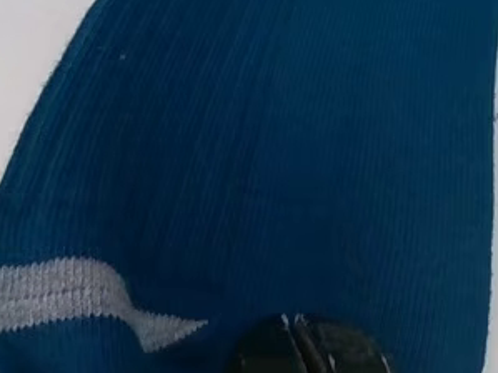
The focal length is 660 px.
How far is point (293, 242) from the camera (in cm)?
10.4
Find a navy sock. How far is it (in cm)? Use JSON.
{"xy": [258, 135], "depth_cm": 11.2}
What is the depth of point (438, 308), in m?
0.103
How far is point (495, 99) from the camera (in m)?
0.127
